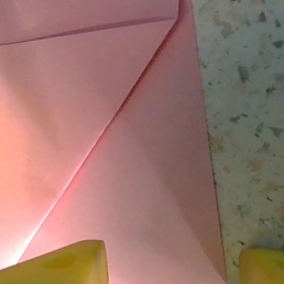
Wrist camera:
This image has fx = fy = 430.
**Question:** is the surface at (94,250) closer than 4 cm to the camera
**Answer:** nope

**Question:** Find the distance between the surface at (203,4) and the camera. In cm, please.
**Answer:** 8.3

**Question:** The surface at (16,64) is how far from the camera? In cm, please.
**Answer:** 11.6

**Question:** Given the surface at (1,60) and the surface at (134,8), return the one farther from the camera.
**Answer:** surface at (1,60)

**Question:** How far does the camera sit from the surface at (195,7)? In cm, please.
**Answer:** 8.4

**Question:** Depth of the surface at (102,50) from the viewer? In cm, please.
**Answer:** 9.9

